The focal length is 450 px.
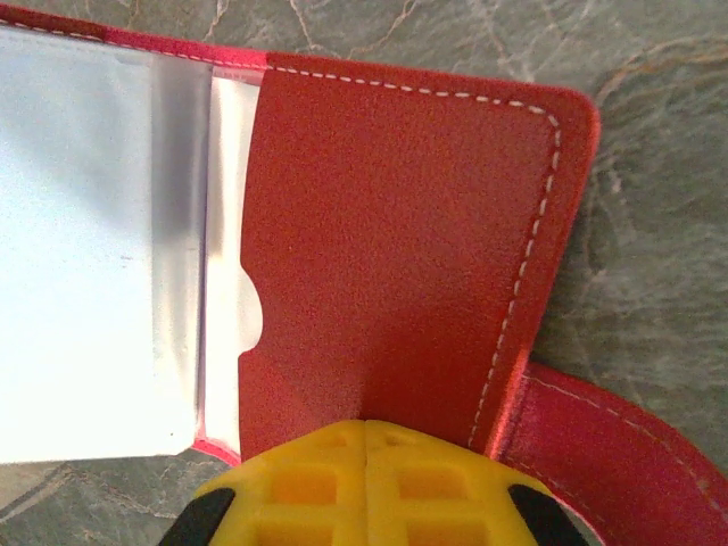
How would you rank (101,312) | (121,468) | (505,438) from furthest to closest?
(121,468) → (101,312) → (505,438)

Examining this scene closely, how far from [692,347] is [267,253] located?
0.240 ft

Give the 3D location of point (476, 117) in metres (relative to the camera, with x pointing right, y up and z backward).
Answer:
(0.016, 0.022, -0.066)

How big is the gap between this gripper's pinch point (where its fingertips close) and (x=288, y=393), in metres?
0.020

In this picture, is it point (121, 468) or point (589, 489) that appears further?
point (121, 468)

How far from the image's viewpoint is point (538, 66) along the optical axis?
63 millimetres

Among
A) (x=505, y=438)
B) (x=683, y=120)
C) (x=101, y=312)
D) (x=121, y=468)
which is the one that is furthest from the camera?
(x=121, y=468)

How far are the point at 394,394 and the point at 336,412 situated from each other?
1.5 centimetres

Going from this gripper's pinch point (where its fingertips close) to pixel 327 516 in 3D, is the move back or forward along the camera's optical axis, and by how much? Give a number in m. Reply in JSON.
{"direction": "back", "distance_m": 0.036}

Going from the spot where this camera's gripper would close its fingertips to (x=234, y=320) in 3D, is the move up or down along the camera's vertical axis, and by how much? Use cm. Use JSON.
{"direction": "up", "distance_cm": 2.4}

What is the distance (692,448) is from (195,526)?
0.229 feet

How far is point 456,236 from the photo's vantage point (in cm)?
7.1

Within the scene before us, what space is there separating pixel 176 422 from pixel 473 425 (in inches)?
3.01

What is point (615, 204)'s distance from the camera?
0.062m

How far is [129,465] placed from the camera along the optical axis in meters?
0.156

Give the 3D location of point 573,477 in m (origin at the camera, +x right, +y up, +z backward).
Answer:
(0.034, -0.034, -0.073)

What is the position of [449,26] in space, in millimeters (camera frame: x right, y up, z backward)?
(13, 37, -68)

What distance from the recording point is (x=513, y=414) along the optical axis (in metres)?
0.075

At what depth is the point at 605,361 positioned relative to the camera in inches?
2.68

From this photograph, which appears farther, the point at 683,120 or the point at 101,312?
the point at 101,312

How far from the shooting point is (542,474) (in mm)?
76

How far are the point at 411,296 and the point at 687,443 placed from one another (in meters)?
0.046

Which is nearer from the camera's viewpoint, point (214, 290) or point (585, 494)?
point (585, 494)

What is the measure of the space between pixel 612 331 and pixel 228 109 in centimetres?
7.9

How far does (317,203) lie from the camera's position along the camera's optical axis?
0.082 metres

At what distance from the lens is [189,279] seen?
10.0 cm

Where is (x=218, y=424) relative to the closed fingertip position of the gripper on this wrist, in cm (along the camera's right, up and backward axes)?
(-3.9, -0.5, -2.0)
